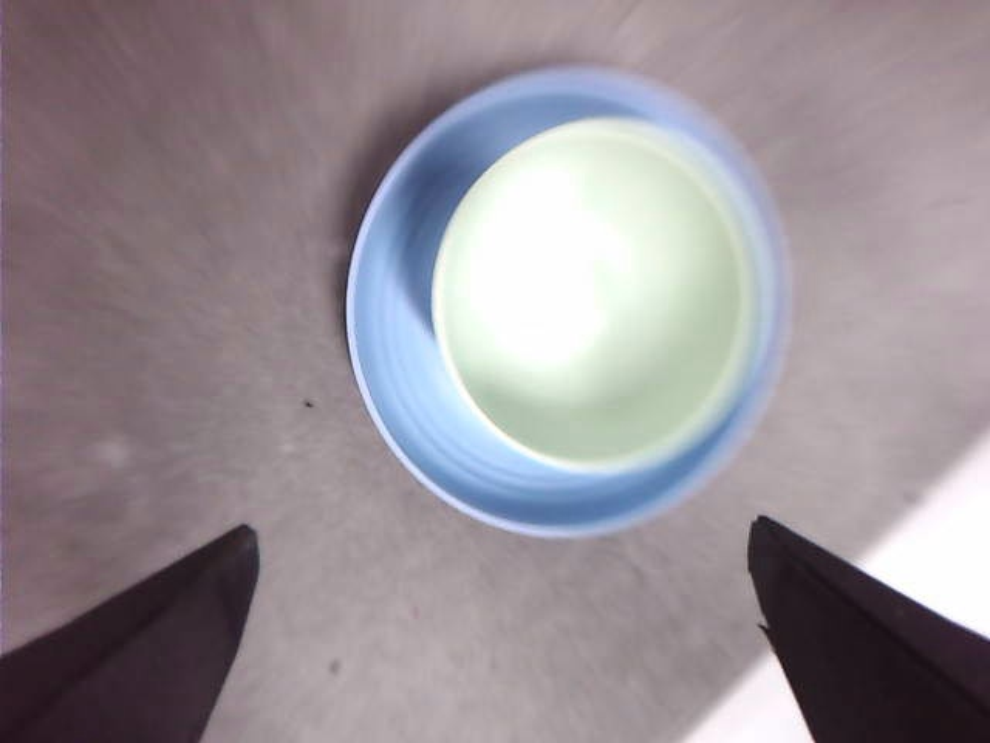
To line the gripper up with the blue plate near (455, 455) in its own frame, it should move 2.4 centimetres to the left and 7.7 centimetres down.
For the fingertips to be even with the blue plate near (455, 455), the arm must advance 18.3 centimetres.
